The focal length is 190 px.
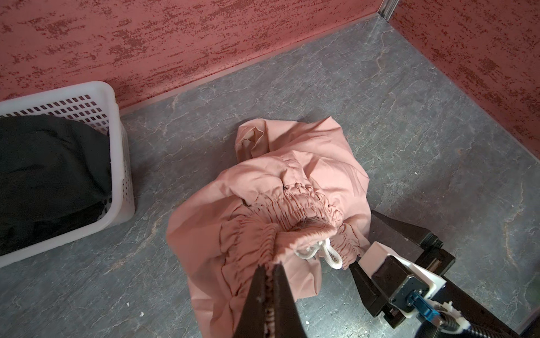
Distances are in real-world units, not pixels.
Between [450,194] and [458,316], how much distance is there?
30.5cm

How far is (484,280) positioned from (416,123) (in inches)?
12.48

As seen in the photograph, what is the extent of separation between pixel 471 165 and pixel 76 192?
2.532ft

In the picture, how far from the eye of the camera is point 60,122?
34.8cm

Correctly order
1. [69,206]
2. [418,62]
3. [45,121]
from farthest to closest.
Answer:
1. [418,62]
2. [45,121]
3. [69,206]

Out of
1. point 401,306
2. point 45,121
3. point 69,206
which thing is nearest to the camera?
point 401,306

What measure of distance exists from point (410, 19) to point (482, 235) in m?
0.615

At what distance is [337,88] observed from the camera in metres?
0.500

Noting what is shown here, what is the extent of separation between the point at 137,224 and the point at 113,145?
5.81 inches

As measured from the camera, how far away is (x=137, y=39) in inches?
14.82

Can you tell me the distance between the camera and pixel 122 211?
30.9cm

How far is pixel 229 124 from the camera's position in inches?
17.70

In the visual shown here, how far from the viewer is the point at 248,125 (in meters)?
0.421

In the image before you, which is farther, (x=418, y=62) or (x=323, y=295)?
(x=418, y=62)

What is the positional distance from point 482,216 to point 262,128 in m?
0.479

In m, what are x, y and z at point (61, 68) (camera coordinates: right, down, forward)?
(-0.392, -0.177, 0.354)

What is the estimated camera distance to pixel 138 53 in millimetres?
398

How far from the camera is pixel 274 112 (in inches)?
18.35

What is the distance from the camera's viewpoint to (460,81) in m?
0.564

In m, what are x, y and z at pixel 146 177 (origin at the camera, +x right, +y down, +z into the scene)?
(-0.257, 0.015, 0.397)

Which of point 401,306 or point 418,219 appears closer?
point 401,306

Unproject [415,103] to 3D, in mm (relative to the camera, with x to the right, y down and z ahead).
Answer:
(373, -156, 490)

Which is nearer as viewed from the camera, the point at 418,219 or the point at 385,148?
the point at 418,219
